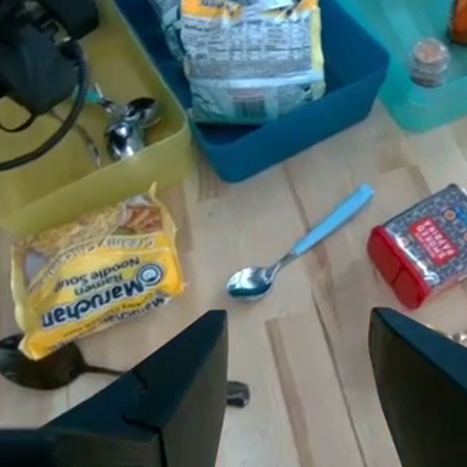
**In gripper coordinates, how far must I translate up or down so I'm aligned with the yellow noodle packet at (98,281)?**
Down: 9 cm.

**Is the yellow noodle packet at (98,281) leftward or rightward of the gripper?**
Left.

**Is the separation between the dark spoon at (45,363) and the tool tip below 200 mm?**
No.

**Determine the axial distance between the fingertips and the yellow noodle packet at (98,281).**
23 cm.

